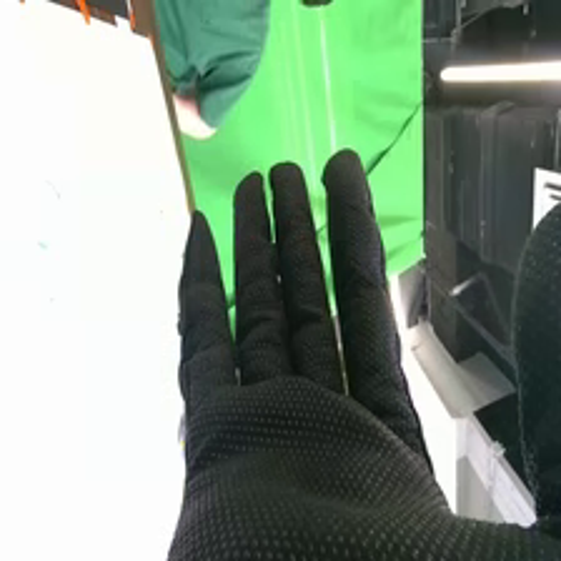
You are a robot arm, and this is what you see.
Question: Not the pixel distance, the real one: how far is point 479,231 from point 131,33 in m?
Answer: 2.47

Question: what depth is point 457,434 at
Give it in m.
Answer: 2.42

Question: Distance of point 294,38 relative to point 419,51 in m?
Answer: 0.60

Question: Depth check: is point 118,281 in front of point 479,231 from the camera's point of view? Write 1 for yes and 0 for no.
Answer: 1

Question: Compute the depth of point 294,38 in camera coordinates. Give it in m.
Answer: 1.27

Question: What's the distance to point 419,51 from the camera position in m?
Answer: 1.33

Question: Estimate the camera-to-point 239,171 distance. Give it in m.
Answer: 1.34

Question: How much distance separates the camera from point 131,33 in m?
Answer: 0.35

